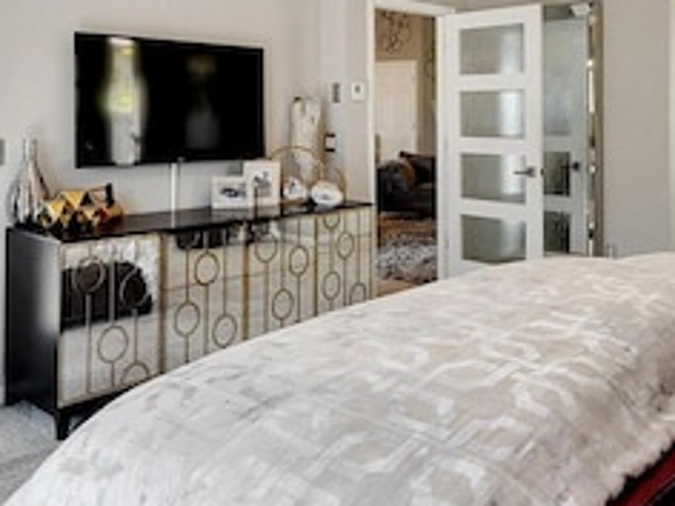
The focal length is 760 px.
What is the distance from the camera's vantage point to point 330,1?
4.47 meters

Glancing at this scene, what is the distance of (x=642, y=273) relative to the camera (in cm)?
199

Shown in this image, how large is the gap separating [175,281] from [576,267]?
6.42 ft

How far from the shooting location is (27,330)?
340 cm

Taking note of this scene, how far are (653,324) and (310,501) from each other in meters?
0.84

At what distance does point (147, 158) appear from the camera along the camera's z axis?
149 inches

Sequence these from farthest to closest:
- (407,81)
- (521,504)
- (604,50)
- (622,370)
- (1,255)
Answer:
1. (407,81)
2. (604,50)
3. (1,255)
4. (622,370)
5. (521,504)

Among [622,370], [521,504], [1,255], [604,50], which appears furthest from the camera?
[604,50]

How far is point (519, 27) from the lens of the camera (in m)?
4.80

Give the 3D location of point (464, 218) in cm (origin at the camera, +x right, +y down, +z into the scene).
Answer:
(90, -28, 527)

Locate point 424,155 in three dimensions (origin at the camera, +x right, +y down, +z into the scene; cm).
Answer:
(107, -122, 902)

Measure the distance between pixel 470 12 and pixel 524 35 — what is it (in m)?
0.49

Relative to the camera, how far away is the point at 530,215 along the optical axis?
16.0ft

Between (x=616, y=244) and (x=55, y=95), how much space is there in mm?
3332

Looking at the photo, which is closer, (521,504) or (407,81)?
(521,504)

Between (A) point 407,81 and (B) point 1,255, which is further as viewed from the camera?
(A) point 407,81

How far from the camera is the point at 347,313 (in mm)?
1783

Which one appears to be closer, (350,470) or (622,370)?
(350,470)

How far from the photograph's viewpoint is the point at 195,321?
11.9 ft

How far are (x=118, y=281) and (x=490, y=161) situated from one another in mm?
2722

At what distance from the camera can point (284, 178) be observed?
4.47m

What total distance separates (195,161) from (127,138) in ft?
1.39

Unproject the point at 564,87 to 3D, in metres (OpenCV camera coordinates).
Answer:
(1.47, -1.09, 4.69)
